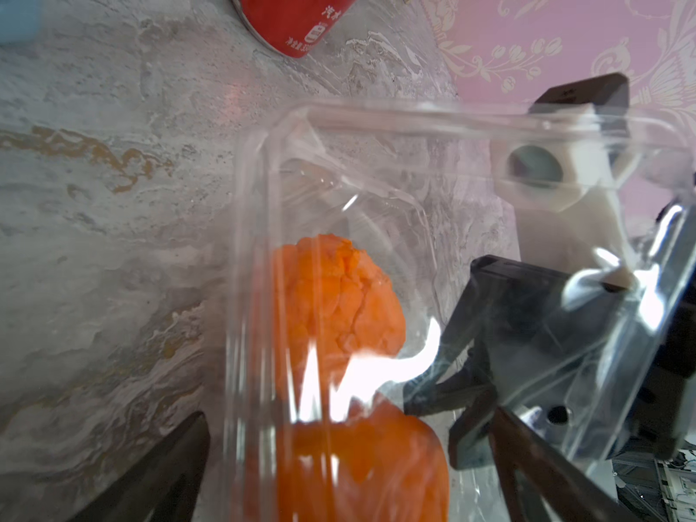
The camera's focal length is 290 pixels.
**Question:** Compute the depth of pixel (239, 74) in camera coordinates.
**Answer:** 17.2cm

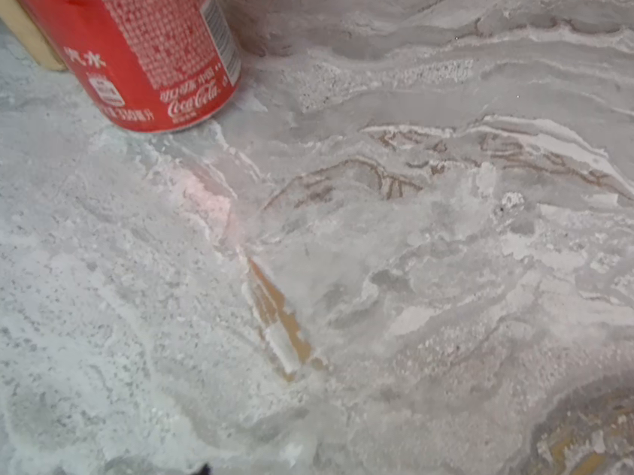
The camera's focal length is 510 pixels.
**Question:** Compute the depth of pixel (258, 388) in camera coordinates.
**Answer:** 18.3cm

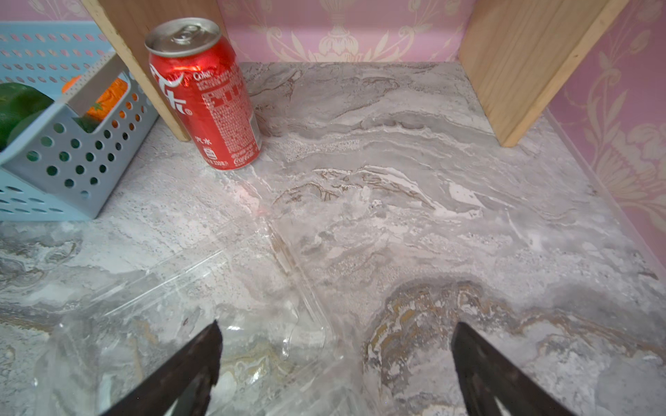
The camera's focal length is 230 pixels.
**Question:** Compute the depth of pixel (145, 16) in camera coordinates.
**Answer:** 22.1cm

